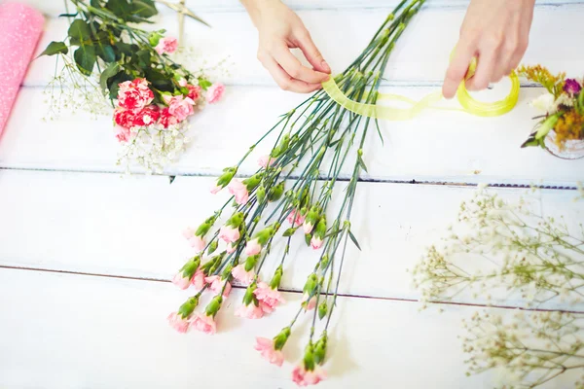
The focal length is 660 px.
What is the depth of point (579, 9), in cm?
101.9
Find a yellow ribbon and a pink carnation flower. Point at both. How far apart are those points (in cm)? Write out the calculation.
Yellow ribbon: at (425, 101), depth ≈ 99.4 cm
Pink carnation flower: at (308, 375), depth ≈ 81.1 cm
Gap in the image plane ≈ 40.9 cm
Depth gap = 99.4 − 81.1 = 18.3 cm
Total distance = √(gap in the image plane² + depth gap²) = √(40.9² + 18.3²) = 44.8 cm
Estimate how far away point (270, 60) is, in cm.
98.9
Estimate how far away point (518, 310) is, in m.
0.872
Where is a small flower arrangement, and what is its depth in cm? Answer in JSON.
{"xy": [558, 113], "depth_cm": 83.5}
